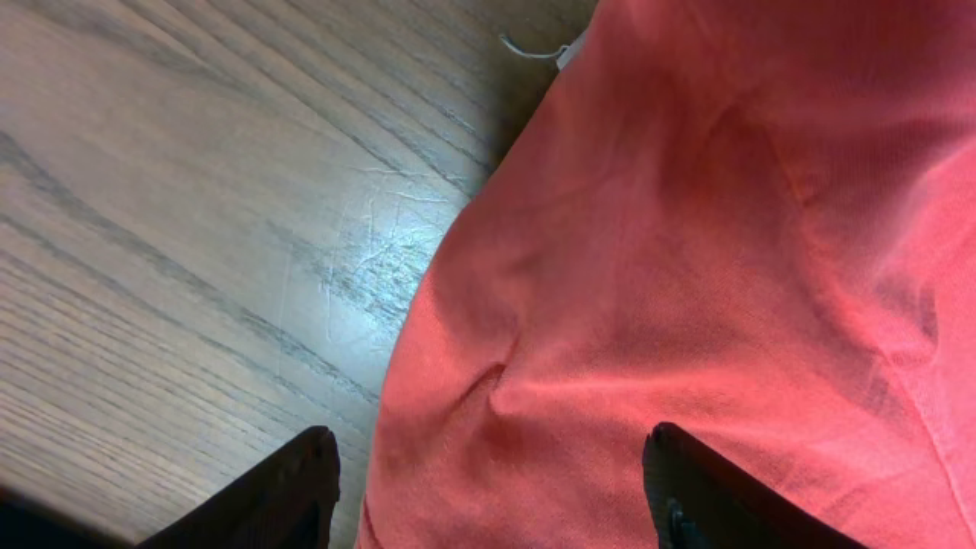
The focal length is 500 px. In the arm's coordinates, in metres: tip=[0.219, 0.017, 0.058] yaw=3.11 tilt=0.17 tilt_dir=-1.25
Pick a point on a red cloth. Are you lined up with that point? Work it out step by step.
Red cloth: pixel (703, 273)
Going straight down, the gripper lands at: (500, 317)
Gap right in the image ≈ 0.061 m
Gap up in the image ≈ 0.018 m
Image right, in the arm's axes = (cos(yaw), sin(yaw)) = (cos(3.11), sin(3.11)) = (-1.000, 0.032)
Image up, in the arm's axes = (-sin(yaw), cos(yaw)) = (-0.032, -1.000)
Move = gap right × image right + gap up × image up = 0.061 × (-1.000, 0.032) + 0.018 × (-0.032, -1.000) = (-0.062, -0.016) m
Target = tip + move = (0.219, 0.017) + (-0.062, -0.016) = (0.157, 0.001) m
Length of the move = √((-0.062)² + (-0.016)²) = 0.064 m
Lined up (within 0.02 m)? 0.064 ≥ 0.02, so no
